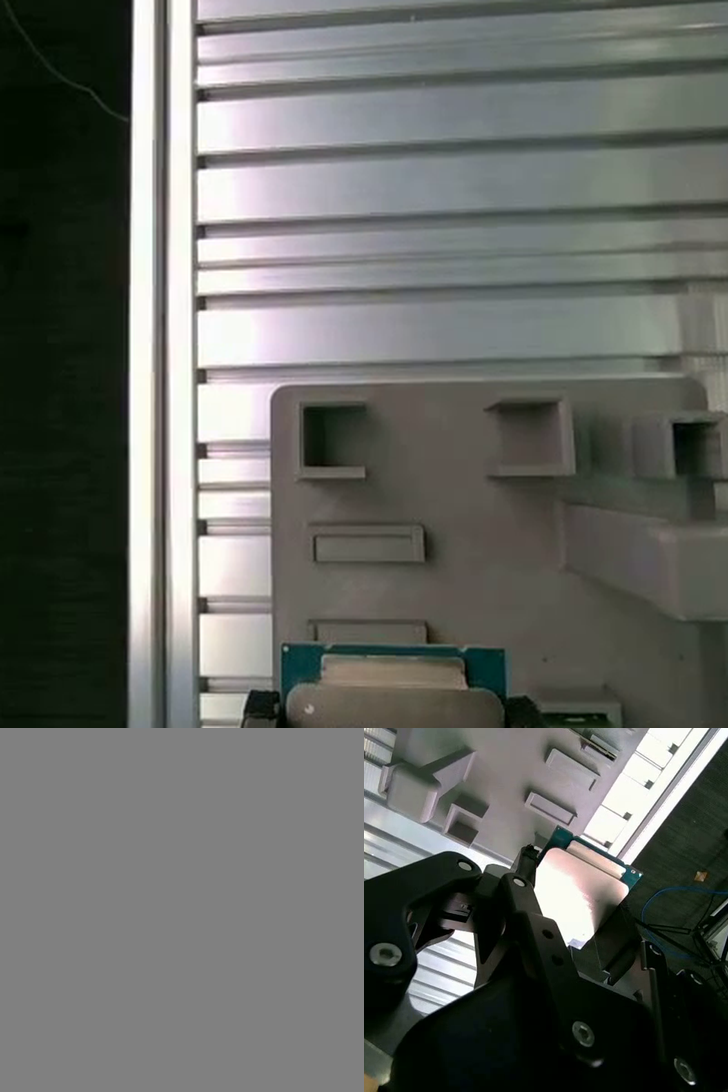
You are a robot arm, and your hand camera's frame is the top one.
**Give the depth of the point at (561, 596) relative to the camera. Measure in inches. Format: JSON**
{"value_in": 14.6}

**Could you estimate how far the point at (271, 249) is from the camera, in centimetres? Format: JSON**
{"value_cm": 38.8}

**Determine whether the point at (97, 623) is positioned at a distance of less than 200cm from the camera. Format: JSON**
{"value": true}

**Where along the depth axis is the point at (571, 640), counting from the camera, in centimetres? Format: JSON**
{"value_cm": 36.9}

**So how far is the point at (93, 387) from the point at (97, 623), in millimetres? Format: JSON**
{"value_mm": 413}

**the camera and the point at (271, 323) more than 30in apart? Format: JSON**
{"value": false}

